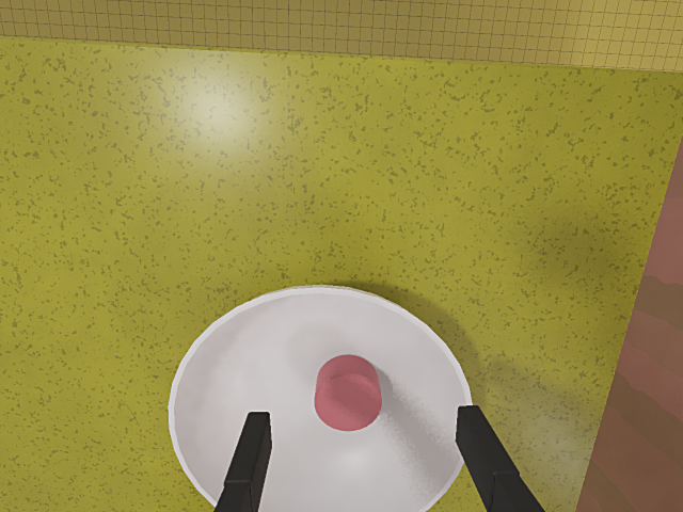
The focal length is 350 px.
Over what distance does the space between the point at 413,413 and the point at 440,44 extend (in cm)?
80.7

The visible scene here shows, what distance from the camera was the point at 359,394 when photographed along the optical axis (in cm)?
20.4

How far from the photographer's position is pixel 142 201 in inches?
7.98

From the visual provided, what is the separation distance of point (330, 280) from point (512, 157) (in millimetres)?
126

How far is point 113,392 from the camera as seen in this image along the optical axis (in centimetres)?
23.6

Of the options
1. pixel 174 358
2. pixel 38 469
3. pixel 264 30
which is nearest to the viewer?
pixel 174 358

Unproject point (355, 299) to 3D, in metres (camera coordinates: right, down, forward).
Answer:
(0.008, 0.024, 0.191)

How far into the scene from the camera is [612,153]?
0.637 feet

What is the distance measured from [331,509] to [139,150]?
0.24 m

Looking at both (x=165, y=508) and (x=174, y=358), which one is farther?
(x=165, y=508)

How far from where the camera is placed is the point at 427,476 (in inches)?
8.16

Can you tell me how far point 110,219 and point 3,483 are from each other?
0.741 ft

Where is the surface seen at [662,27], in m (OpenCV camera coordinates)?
(0.697, -0.498, 0.758)

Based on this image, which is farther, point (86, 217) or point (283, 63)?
point (86, 217)

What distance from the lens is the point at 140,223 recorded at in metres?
0.21

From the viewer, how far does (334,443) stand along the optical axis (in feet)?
0.78

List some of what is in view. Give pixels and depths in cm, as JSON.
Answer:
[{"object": "bowl", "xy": [282, 383], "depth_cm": 22.9}, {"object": "cylinder", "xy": [348, 394], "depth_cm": 20.4}]

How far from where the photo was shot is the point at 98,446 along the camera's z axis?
247 millimetres
